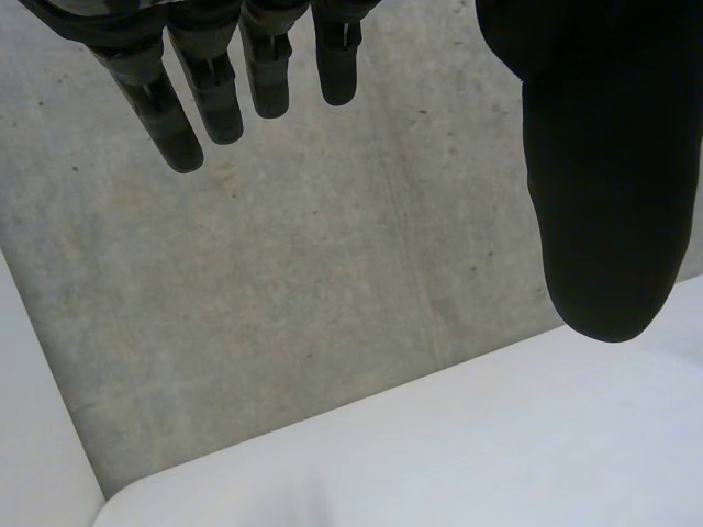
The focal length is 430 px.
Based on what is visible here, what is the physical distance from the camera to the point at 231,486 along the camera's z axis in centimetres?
59.2

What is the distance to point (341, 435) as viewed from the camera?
0.642 meters

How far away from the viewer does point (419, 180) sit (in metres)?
0.702

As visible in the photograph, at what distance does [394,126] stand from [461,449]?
48.2 centimetres

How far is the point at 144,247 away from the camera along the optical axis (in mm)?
632

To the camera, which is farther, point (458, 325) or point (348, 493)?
point (458, 325)

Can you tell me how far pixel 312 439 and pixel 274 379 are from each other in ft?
0.366

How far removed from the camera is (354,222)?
688mm

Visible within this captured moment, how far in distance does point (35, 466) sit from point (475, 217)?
2.343 feet

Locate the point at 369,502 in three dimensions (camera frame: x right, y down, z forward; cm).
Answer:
(2.0, 28.2, 51.4)

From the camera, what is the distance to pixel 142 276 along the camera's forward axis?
2.084 ft

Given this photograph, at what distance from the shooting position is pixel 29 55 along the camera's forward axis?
581 millimetres

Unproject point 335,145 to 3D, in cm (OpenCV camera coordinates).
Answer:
(-2.6, -18.9, 66.9)

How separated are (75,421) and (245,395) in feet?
0.820

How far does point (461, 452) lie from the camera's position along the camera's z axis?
0.541m

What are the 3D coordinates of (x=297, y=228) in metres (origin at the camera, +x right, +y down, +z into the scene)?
(-0.086, -0.060, 0.671)

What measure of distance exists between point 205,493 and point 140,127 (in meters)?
0.523

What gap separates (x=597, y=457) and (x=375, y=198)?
1.485 ft

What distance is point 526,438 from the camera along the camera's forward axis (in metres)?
0.526
